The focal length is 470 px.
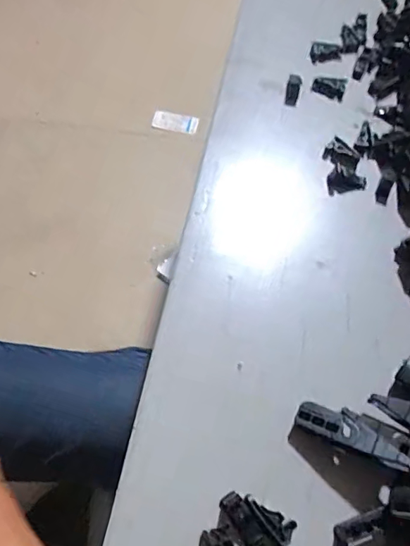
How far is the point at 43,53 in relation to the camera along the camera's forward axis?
5.015ft

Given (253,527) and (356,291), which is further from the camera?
(356,291)

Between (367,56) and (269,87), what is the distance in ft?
0.330

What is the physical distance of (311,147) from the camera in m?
0.406

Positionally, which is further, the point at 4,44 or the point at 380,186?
the point at 4,44

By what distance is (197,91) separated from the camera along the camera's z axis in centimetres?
144.0

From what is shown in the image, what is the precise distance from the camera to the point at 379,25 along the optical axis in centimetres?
50.6

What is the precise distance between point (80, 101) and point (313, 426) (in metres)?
1.435

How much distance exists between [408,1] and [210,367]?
1.452ft

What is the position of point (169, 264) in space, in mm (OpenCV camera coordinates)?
(-72, -17, 943)

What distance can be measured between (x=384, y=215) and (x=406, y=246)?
0.039 meters

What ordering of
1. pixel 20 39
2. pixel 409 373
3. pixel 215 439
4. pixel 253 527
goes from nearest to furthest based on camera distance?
pixel 253 527
pixel 409 373
pixel 215 439
pixel 20 39

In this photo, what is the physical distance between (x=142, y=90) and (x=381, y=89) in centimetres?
126.5

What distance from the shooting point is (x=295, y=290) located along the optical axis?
0.381 m

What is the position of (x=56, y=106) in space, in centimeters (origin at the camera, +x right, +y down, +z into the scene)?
(-48.5, -54.0, 151.3)

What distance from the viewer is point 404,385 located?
30.0 centimetres

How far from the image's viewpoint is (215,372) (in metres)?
0.379

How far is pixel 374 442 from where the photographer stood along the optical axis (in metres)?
0.267

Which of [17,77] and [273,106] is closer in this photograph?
[273,106]

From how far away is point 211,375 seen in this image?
0.380 meters

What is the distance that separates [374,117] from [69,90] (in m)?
1.321

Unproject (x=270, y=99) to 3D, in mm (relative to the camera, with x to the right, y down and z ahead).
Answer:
(61, -161, 443)

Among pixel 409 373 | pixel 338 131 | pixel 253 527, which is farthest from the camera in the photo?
pixel 338 131
